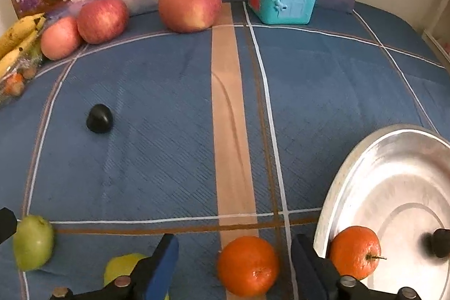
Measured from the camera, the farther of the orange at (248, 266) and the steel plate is the steel plate.
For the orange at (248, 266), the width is 3.4 centimeters.
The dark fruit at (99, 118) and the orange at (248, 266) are 16.4 centimeters apart.
